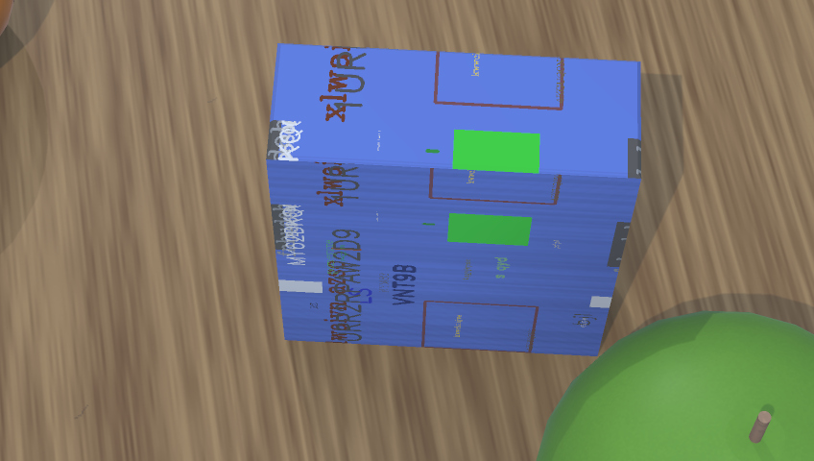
Has point (x=255, y=187) got more than 0.9m of space between it and the camera? Answer: No.
Estimate how far from the lens point (x=265, y=124) is. Use m. Answer: 0.490
Of the two, the box at (x=451, y=196) and point (x=192, y=349), which is closest to the camera? Answer: box at (x=451, y=196)
depth check: point (x=506, y=415) beyond point (x=325, y=142)? Answer: Yes.
Find the depth of point (x=287, y=327). Use m. Answer: 0.454
How far does the camera sit from point (x=136, y=342) (m)? Answer: 0.460
